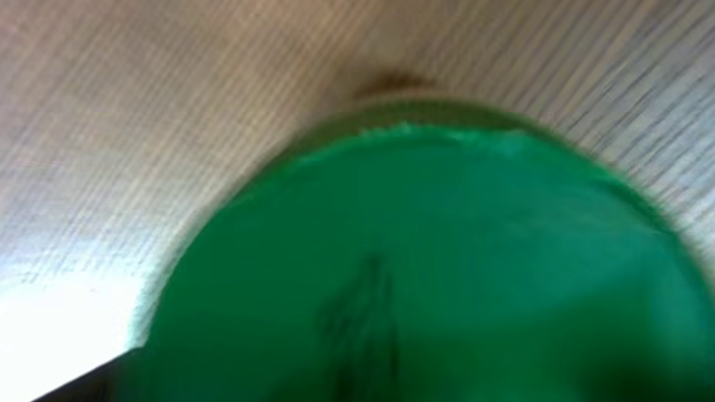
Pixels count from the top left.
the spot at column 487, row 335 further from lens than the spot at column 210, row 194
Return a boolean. False
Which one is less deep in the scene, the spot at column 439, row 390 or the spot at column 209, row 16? It looks like the spot at column 439, row 390 is nearer.
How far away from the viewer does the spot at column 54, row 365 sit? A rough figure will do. It's about 6 inches away.
